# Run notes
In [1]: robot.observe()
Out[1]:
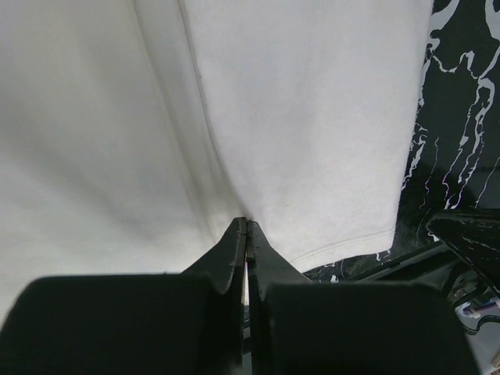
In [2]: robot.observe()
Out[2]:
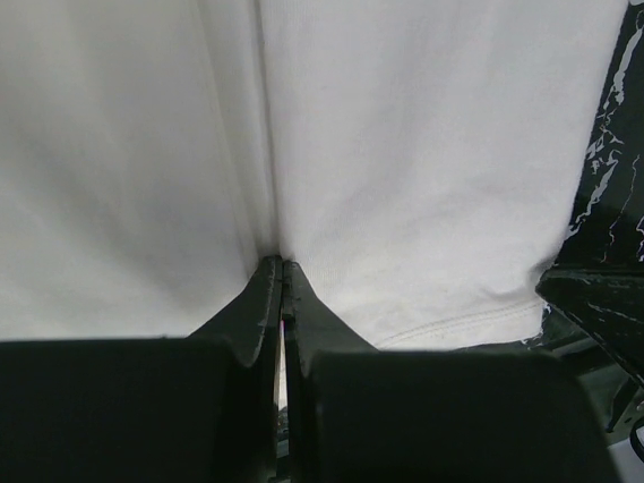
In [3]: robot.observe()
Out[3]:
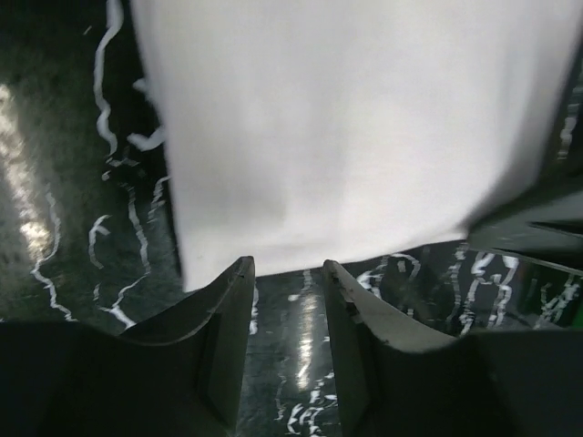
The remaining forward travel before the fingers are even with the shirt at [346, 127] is 63 mm.
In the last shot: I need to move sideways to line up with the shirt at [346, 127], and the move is 27 mm right.
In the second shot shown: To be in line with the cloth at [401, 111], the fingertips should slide 35 mm right.
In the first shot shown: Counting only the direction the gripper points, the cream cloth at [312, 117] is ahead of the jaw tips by 39 mm.
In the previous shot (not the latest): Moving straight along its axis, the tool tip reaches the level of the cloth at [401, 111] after 26 mm.
